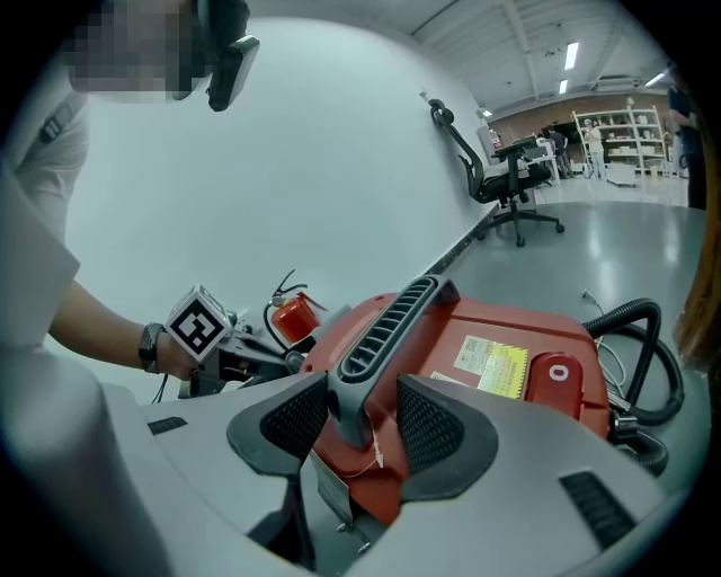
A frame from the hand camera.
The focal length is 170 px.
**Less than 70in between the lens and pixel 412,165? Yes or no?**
Yes

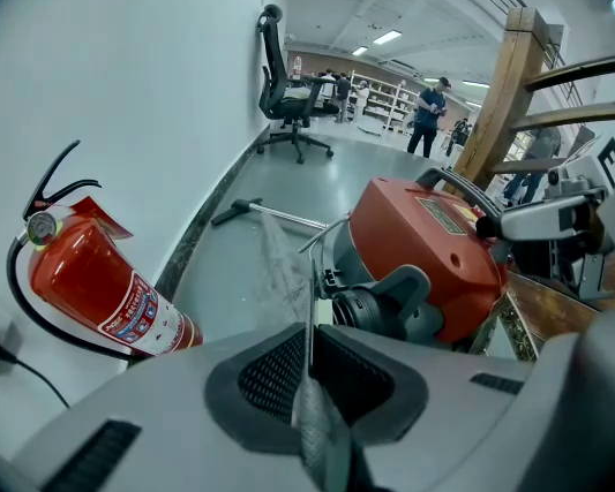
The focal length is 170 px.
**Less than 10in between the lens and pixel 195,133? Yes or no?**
No

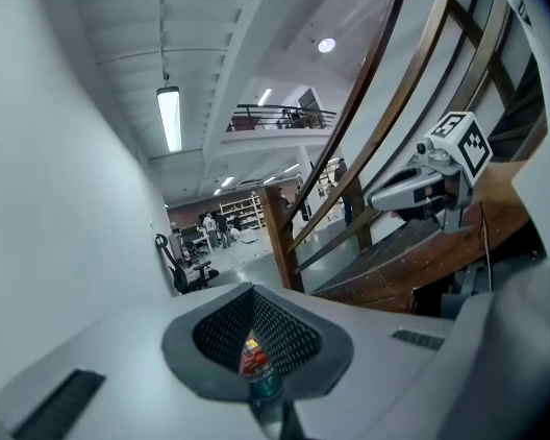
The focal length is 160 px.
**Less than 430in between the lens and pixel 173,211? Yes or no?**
Yes

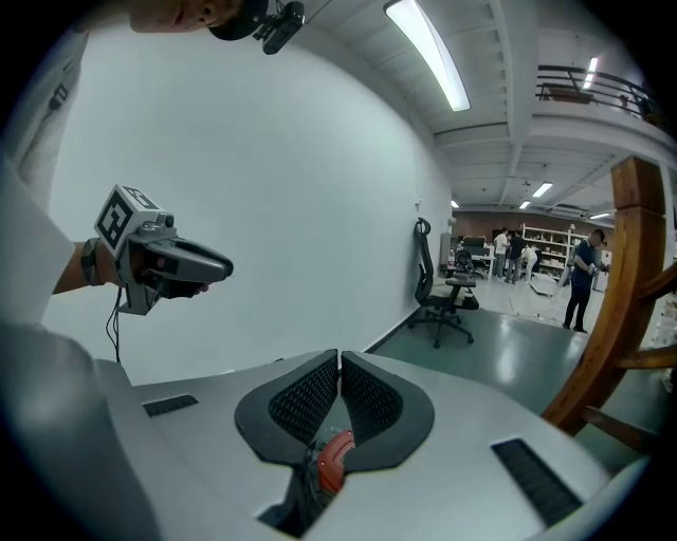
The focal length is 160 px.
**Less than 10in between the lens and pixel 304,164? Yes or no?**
No

